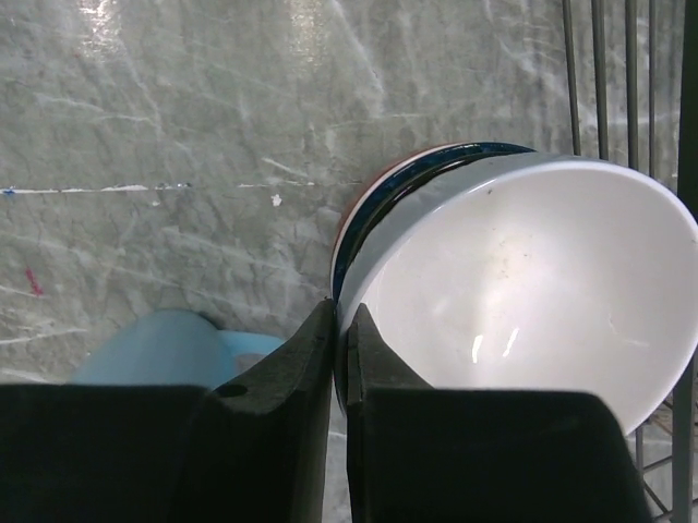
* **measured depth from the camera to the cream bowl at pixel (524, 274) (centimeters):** 17.0
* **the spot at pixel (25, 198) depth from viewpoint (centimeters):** 20.3
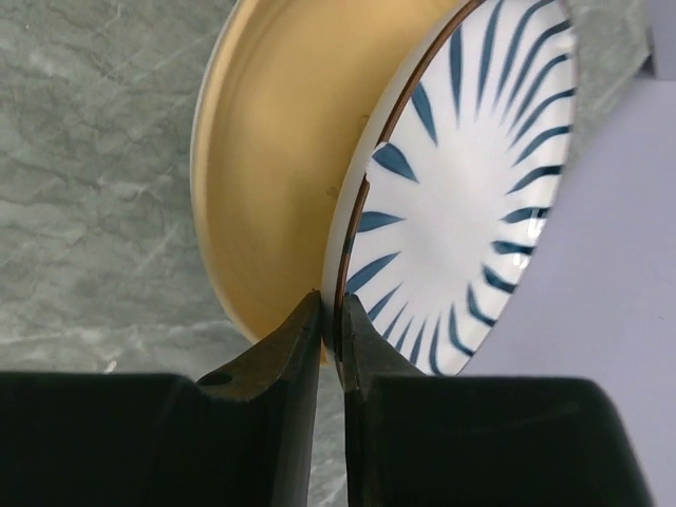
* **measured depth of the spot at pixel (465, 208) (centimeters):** 19.1
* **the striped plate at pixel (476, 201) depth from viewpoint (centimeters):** 19.4
